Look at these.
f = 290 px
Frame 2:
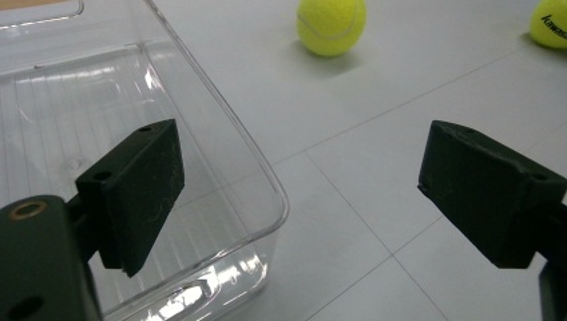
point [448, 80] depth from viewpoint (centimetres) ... 29.2
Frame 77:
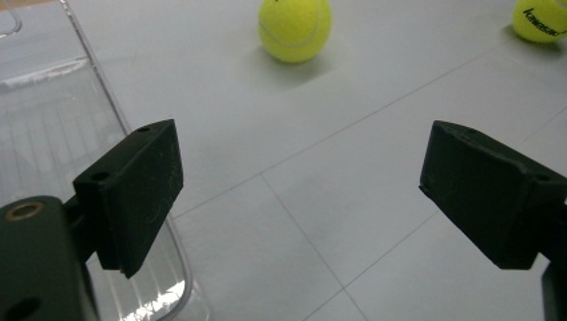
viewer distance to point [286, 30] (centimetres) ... 23.5
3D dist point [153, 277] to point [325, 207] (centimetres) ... 11.2
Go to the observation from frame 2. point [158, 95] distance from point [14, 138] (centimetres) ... 9.7
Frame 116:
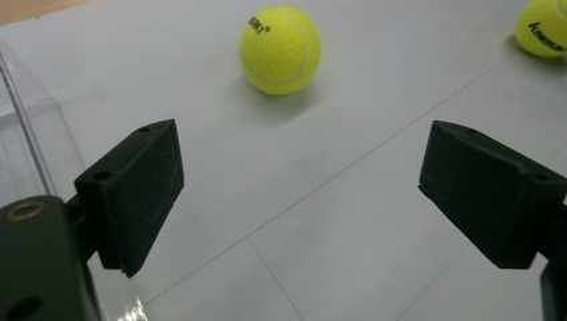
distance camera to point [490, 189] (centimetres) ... 7.3
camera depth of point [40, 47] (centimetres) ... 25.9
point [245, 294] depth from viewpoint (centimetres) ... 16.9
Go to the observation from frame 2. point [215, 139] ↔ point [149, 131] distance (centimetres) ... 12.6
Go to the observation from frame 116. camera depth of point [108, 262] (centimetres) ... 7.1
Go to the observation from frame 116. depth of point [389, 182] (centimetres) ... 21.7
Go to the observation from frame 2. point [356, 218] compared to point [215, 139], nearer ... point [356, 218]
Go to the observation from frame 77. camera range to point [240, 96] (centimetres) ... 24.8
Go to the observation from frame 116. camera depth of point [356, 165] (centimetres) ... 22.2
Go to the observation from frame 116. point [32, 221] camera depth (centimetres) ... 5.9
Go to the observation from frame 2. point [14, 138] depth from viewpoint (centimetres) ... 19.3
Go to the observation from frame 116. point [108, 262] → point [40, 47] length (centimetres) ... 28.7
